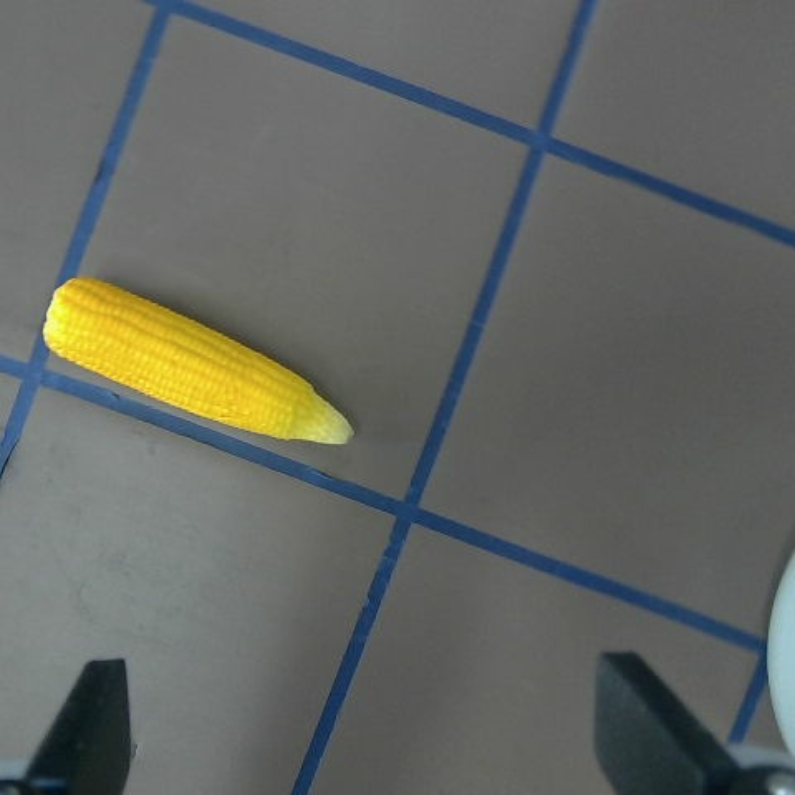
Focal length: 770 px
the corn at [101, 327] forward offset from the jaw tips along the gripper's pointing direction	265 mm
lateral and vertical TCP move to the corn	left: 118 mm and up: 70 mm
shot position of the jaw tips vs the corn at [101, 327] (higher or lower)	lower
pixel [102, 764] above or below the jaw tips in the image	below
